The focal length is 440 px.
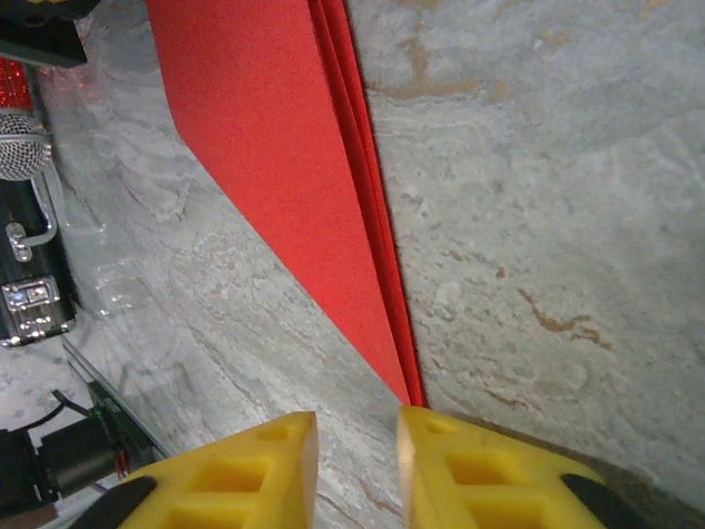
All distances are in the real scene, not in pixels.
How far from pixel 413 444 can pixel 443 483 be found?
1.5 cm

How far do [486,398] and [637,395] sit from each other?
0.094ft

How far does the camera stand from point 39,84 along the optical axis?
310 mm

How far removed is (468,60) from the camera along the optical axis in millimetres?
72

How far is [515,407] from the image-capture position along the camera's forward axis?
0.275ft

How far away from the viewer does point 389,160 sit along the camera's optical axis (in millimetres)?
91

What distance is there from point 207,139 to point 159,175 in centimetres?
5.4

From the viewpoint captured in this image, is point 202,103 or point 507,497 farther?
point 202,103

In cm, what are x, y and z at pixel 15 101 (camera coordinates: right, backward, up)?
(-24.0, -30.7, 11.6)

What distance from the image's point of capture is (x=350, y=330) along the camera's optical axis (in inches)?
4.49

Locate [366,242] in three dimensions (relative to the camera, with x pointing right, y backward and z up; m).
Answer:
(0.003, -0.098, 0.005)

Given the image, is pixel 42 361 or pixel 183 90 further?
pixel 42 361

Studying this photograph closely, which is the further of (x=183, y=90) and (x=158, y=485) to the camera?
(x=183, y=90)

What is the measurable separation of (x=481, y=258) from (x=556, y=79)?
0.105 ft

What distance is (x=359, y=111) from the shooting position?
0.09m

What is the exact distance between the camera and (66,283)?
1.421ft

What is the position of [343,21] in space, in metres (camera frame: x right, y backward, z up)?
(-0.002, -0.088, 0.049)

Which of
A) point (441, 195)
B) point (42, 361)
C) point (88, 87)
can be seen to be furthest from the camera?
point (42, 361)

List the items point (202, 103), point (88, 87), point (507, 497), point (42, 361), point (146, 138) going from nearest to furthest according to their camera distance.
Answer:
point (507, 497), point (202, 103), point (146, 138), point (88, 87), point (42, 361)

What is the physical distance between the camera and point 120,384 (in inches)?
15.63

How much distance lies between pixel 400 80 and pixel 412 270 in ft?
0.13

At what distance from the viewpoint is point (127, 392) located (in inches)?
15.12
